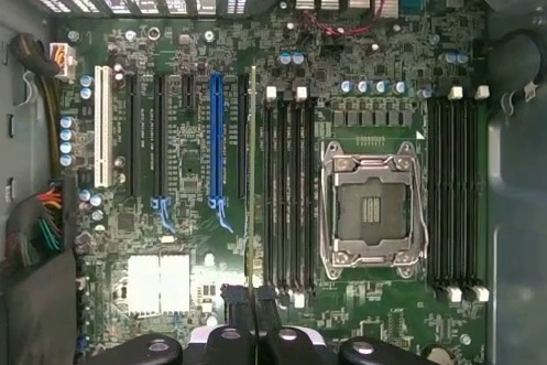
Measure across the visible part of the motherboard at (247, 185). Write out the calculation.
True span: about 30.4 cm
Edges: (78, 187), (484, 183)
Span in the image = sqrt((484 - 78)^2 + (187 - 183)^2) = 406 px
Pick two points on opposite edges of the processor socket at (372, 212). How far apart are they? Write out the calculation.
True span: about 8.3 cm
Edges: (370, 154), (374, 266)
Span in the image = sqrt((374 - 370)^2 + (266 - 154)^2) = 112 px
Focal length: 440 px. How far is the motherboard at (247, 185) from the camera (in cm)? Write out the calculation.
Depth = focal length * true span / span in the image = 440 * 30.4 / 406 = 32.9 cm
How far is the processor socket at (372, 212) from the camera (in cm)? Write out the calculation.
Depth = focal length * true span / span in the image = 440 * 8.3 / 112 = 32.6 cm
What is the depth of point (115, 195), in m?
0.320
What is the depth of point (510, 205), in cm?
30.8
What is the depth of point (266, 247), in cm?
32.2
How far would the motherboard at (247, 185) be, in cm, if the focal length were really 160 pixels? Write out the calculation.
Depth = focal length * true span / span in the image = 160 * 30.4 / 406 = 12.0 cm
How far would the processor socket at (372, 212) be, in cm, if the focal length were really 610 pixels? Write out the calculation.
Depth = focal length * true span / span in the image = 610 * 8.3 / 112 = 45.2 cm
